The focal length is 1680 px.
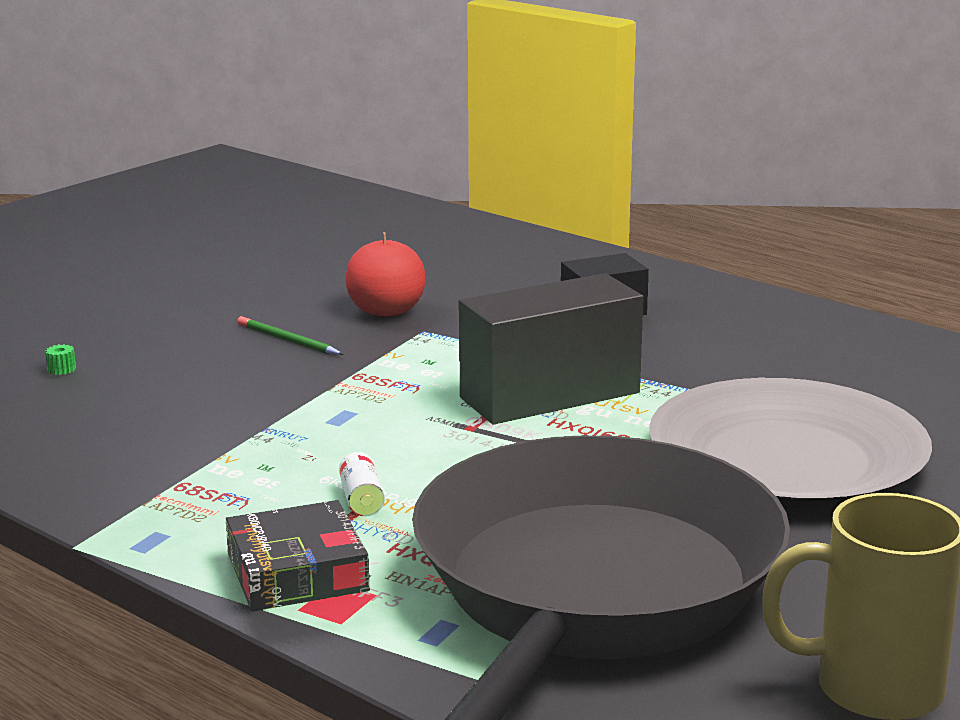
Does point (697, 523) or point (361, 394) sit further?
point (361, 394)

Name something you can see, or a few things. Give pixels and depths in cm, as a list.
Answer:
- plate (798, 435): 127.8 cm

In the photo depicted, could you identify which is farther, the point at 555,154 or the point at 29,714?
the point at 555,154

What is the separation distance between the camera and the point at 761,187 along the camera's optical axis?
14.504 feet

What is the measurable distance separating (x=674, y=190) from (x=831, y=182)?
0.41 metres

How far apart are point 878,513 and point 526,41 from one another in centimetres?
161.0

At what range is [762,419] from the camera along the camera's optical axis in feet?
4.27

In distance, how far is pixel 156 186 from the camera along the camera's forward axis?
6.206ft

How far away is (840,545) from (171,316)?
77.5cm

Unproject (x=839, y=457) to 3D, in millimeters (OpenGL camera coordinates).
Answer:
(266, -72, -1243)

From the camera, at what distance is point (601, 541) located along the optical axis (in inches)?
44.41

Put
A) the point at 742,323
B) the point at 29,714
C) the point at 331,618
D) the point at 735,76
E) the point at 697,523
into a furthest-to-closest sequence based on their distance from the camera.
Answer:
the point at 735,76, the point at 29,714, the point at 742,323, the point at 697,523, the point at 331,618

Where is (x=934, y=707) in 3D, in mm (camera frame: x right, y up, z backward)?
(258, -197, -954)

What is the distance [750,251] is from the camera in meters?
4.11

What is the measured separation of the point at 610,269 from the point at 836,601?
23.90 inches

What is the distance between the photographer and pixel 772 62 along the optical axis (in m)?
4.29

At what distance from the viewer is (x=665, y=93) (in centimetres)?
434.0

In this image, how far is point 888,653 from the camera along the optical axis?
36.63 inches
